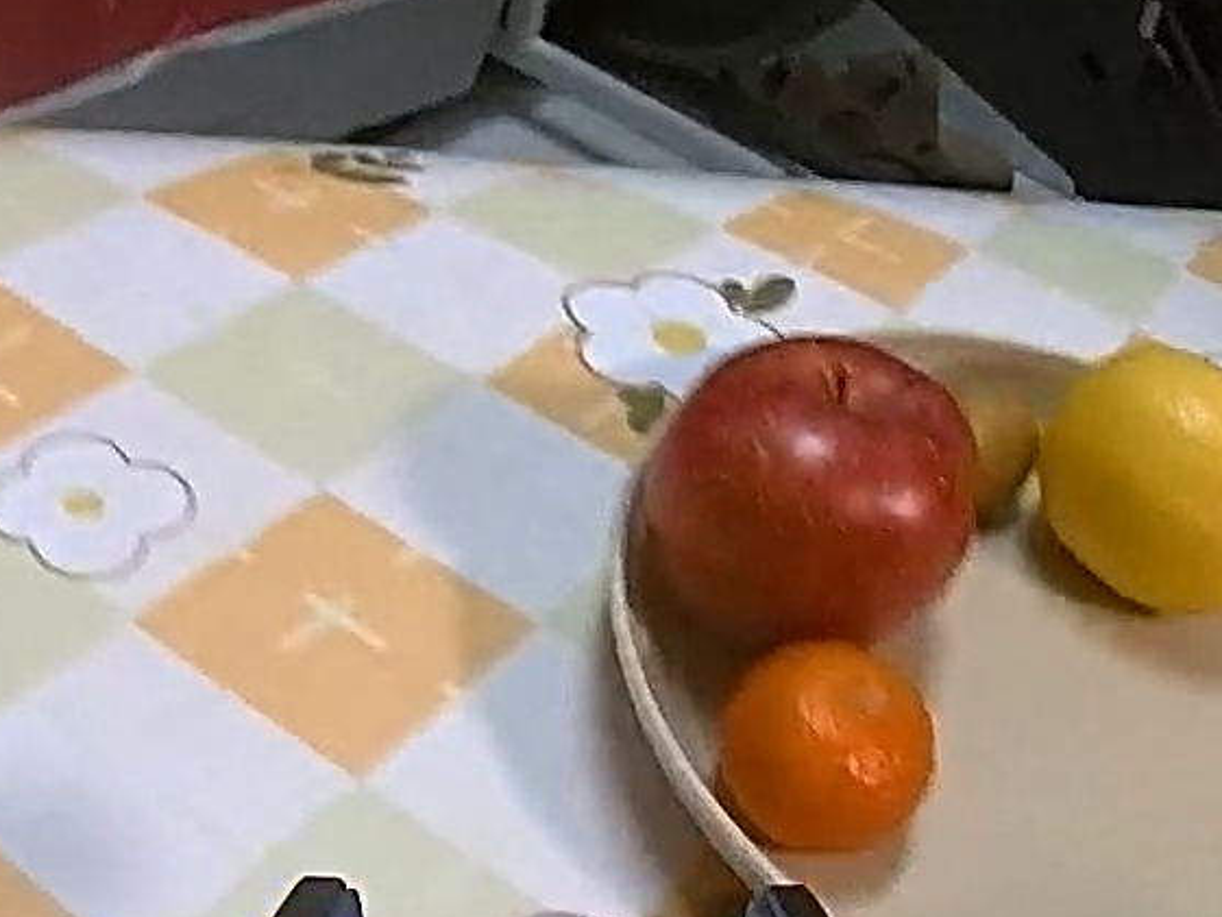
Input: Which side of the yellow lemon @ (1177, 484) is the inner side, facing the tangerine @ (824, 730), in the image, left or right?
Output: Left
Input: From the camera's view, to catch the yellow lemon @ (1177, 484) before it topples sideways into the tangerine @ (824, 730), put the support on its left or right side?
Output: Left
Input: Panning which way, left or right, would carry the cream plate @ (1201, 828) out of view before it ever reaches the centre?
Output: Left
